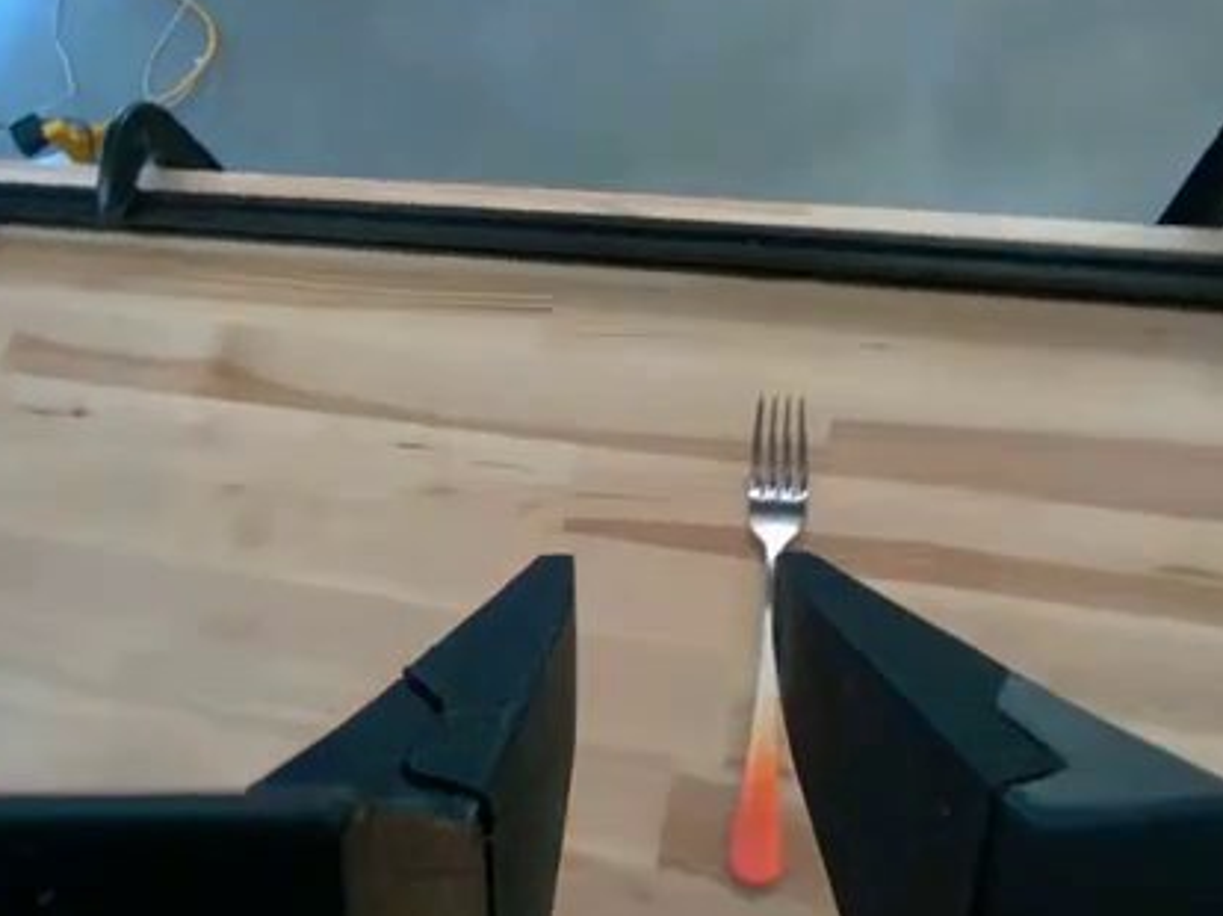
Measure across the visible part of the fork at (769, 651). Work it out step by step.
True span ≈ 21.2 cm
Endpoints: (758, 885), (782, 398)
Span in pixels = sqrt((782 - 758)^2 + (885 - 398)^2) = 488 px
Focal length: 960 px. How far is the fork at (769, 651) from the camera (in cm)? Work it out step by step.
Depth = focal length * true span / span in pixels = 960 * 21.2 / 488 = 41.7 cm
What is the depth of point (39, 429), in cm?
53.6
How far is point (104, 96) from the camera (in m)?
1.918
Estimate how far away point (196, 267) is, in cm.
55.5
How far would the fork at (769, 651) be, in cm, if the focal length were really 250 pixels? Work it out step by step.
Depth = focal length * true span / span in pixels = 250 * 21.2 / 488 = 10.9 cm
